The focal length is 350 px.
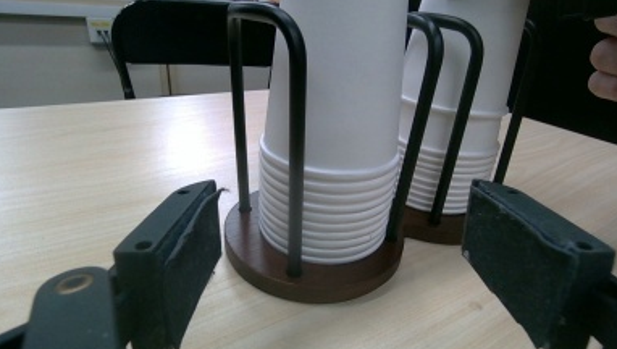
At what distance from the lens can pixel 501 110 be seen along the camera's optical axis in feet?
0.710

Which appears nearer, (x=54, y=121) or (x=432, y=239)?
(x=432, y=239)

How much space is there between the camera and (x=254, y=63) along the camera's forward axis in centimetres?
105.2

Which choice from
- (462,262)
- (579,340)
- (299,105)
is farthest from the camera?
(462,262)

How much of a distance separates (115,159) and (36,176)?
0.057 meters

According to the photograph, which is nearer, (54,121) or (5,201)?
(5,201)

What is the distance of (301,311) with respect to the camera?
0.168 m

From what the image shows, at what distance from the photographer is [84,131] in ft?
1.149

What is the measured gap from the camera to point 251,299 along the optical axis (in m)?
0.172

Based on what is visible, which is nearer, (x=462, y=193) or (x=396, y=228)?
(x=396, y=228)

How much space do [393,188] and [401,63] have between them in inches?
2.52

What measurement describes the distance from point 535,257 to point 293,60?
0.097 m

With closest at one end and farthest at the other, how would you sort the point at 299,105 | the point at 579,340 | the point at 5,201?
the point at 579,340
the point at 299,105
the point at 5,201

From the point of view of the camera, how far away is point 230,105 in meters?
0.467

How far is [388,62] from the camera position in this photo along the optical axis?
0.151 metres

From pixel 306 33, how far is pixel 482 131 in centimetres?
13.1

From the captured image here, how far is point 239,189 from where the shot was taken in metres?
0.216

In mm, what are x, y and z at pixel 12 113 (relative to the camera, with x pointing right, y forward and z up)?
(-326, 382, 67)

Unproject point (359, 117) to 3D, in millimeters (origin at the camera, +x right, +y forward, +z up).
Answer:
(22, 153, 25)

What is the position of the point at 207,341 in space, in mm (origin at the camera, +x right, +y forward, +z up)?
(-44, 150, -72)

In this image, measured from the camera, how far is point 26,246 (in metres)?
0.194

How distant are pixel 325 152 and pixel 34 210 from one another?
0.655 feet

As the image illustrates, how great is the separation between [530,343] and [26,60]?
5.087 feet
